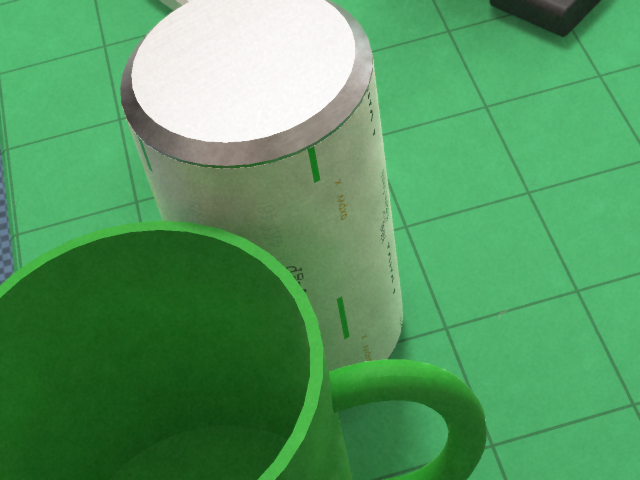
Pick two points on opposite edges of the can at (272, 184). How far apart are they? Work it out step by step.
Actual size ≈ 6.4 cm
Edge pixels: (155, 198), (386, 171)
Size in the image = √((386 − 155)² + (198 − 171)²) = 233 px
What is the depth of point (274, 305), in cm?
30.0
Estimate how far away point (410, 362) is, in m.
0.281
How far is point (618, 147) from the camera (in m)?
0.430
